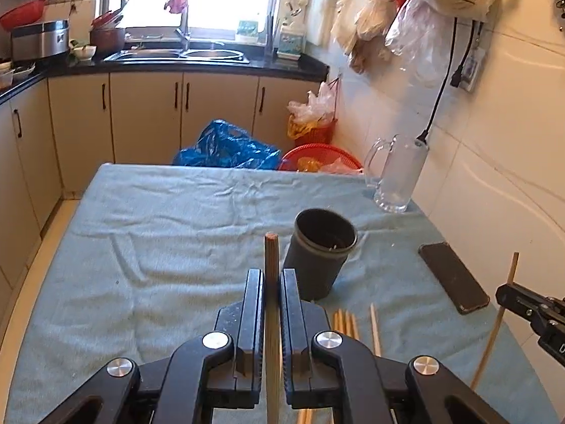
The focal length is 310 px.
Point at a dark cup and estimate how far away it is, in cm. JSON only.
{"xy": [323, 252], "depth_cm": 35.3}
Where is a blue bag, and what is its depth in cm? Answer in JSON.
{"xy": [228, 147], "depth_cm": 99.0}
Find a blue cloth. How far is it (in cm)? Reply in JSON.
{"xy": [158, 247], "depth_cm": 44.1}
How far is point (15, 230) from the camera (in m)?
0.994
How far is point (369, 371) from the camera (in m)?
0.066
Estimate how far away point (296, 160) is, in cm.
109.9
